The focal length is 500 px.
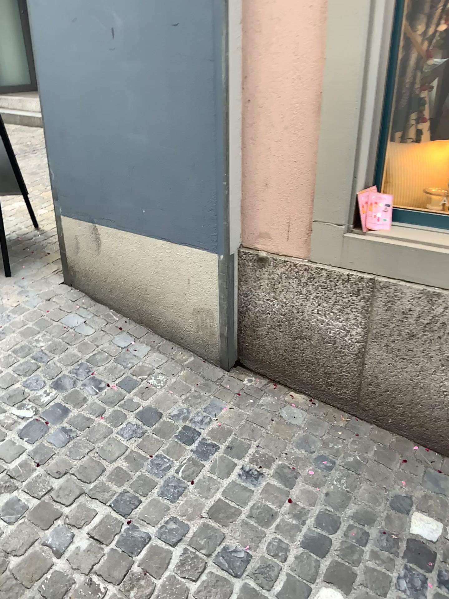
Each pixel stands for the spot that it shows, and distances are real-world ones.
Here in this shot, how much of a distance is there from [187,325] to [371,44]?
4.72 feet

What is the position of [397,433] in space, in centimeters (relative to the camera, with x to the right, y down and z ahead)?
(74, 59, 210)

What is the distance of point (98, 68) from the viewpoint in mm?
2178

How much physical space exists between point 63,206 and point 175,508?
5.48 feet

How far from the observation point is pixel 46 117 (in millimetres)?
2490

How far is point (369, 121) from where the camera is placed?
183cm

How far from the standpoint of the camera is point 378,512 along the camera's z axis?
1.77 metres

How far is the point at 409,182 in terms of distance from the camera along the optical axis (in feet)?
6.61

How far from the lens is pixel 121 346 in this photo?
2.49m

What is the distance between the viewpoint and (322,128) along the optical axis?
1.80 metres

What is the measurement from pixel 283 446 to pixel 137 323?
1055 millimetres

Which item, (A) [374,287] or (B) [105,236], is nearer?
(A) [374,287]

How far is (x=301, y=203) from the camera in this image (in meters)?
1.99

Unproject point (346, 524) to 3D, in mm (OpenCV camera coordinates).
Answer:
(423, 798, 1716)

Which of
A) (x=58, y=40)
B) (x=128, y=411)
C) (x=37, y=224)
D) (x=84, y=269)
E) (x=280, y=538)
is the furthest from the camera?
(x=37, y=224)

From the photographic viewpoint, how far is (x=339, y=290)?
79.6 inches

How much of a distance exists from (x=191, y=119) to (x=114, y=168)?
1.74 feet

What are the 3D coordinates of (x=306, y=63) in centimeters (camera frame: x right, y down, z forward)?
(30, -82, 177)

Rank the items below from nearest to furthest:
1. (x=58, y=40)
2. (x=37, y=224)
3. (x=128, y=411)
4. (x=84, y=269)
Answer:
(x=128, y=411) → (x=58, y=40) → (x=84, y=269) → (x=37, y=224)

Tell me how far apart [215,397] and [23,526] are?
92 centimetres

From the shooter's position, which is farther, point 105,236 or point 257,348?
point 105,236

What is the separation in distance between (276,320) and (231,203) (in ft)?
1.84
